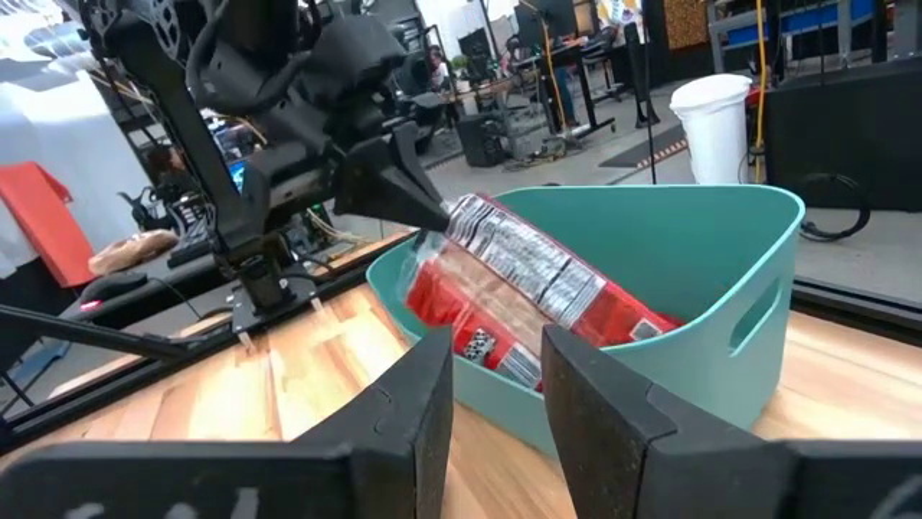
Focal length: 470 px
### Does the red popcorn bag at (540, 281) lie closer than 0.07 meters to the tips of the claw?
no

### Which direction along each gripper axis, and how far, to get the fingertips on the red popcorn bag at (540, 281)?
right by 0.036 meters, then down by 0.051 meters, then forward by 0.154 meters

